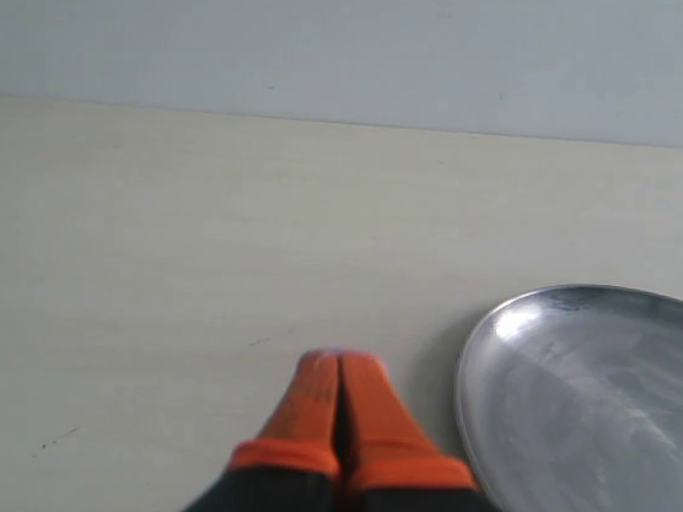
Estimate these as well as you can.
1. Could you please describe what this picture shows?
An orange-tipped gripper is held over a pale tabletop with a round, shiny grey metal dish on the right.
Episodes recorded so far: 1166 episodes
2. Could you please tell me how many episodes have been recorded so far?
So far, 1166 episodes have been recorded.
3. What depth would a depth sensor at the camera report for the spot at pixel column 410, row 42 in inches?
roughly 24.5 inches
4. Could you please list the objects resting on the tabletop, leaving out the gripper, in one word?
Dish
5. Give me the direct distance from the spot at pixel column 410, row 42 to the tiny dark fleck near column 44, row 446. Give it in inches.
roughly 19.6 inches
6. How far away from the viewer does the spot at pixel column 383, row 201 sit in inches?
roughly 21.2 inches
